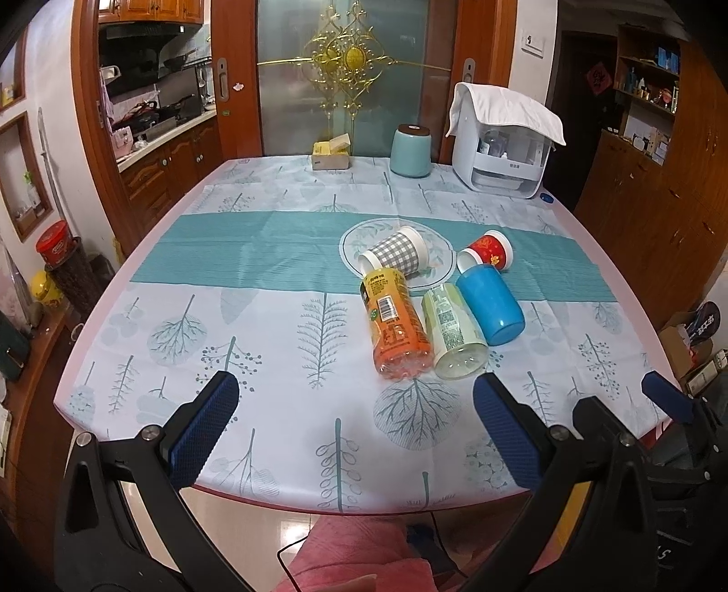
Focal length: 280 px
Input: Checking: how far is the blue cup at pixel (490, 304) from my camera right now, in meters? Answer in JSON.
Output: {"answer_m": 0.358}
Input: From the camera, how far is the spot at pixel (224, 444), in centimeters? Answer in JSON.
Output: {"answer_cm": 25.9}
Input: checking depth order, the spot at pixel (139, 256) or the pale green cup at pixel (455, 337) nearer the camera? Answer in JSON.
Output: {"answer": "pale green cup at pixel (455, 337)"}
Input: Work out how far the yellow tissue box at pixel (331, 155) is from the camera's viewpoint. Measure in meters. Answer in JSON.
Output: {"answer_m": 0.769}
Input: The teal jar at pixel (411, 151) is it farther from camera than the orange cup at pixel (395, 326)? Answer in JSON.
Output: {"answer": true}
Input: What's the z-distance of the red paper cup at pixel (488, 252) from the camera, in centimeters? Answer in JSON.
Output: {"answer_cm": 43.8}
